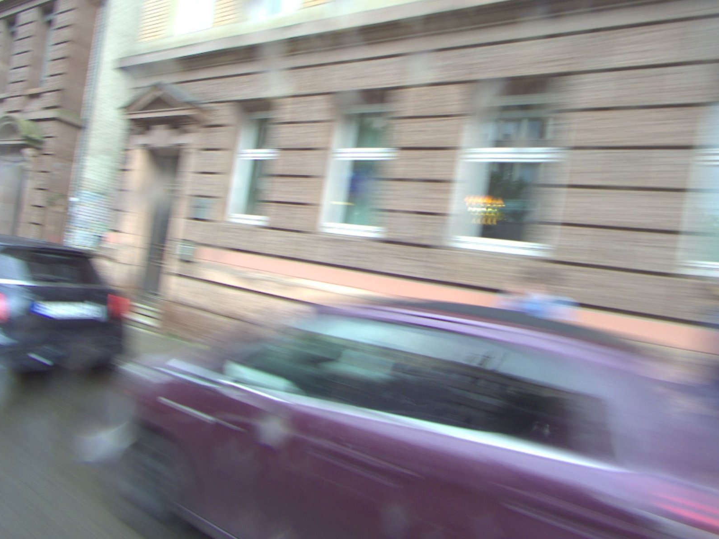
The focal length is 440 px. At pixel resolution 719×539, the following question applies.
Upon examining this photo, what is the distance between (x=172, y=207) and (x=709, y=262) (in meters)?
8.43

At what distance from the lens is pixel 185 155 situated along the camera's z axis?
27.0 ft

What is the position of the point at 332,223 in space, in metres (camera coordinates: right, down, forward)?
(-0.41, -0.67, 6.84)

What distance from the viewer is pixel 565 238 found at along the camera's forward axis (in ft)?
15.4

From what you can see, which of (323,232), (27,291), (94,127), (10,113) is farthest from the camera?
(10,113)

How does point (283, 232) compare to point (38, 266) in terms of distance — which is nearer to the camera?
point (38, 266)

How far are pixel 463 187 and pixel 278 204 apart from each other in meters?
2.84

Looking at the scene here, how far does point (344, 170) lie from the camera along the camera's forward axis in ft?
22.7

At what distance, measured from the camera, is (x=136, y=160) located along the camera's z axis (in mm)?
8740

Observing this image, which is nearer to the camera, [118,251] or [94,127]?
[118,251]

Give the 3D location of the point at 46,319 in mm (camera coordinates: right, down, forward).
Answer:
(-3087, 477, 4408)

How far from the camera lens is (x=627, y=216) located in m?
4.43

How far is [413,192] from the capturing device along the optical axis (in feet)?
18.6

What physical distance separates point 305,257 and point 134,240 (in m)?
4.30

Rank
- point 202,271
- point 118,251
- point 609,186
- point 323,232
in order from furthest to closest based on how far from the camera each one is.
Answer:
point 118,251 → point 202,271 → point 323,232 → point 609,186

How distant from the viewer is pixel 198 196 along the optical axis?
25.7 feet

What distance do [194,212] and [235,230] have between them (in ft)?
3.32

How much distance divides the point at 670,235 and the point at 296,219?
460 cm

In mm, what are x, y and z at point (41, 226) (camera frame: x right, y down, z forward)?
(-7627, -982, 10786)

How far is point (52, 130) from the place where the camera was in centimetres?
1080

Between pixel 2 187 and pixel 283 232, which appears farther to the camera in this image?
pixel 2 187

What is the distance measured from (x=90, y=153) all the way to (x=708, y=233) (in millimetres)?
12816

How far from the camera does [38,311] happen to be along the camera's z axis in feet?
14.1
